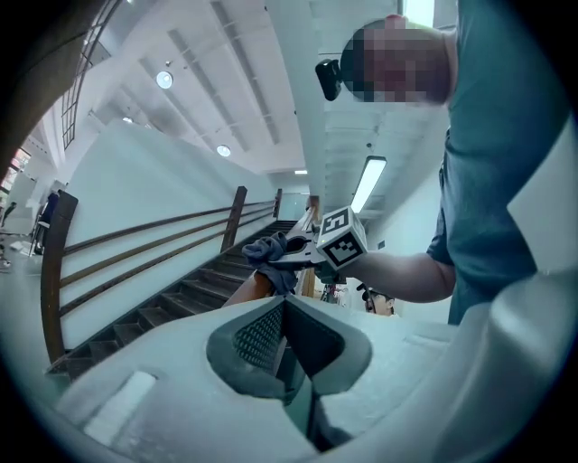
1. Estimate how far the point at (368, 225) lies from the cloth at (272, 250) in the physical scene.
~329 cm
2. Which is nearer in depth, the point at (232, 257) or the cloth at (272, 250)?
the cloth at (272, 250)
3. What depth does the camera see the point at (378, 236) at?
~238 cm
